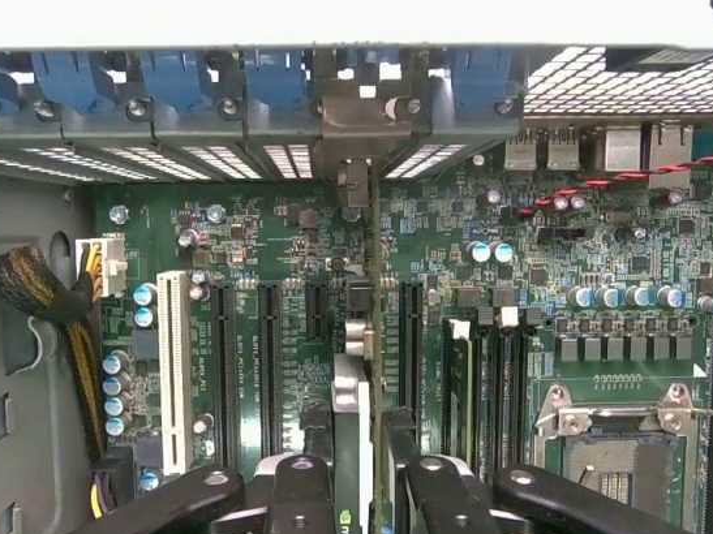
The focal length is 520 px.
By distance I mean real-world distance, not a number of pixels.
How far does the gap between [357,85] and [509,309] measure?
0.131 meters

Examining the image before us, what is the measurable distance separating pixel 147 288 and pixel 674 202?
22.5cm

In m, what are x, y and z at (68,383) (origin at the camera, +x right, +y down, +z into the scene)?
(-0.120, 0.048, 0.207)

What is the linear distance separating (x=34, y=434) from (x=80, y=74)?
0.145 metres

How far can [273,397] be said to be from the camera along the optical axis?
8.94 inches

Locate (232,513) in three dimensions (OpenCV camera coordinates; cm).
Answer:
(-2.3, 4.6, 9.4)

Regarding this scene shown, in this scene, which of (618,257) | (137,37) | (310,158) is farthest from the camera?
(618,257)

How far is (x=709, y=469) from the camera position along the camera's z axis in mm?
243

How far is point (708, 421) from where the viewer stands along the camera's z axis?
242 millimetres

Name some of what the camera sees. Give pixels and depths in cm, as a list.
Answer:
- green motherboard (545,246): 23.1 cm
- gpu (352,403): 15.2 cm
- CPU socket (617,447): 23.7 cm

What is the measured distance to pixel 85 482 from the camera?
21.8cm

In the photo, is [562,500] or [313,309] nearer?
[562,500]

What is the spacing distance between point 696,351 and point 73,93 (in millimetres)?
264

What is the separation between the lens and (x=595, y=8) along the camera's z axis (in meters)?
0.075

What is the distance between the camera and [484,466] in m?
0.234

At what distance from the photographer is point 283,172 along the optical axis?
0.189m

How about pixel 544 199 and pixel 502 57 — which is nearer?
pixel 502 57

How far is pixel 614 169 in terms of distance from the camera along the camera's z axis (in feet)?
0.666
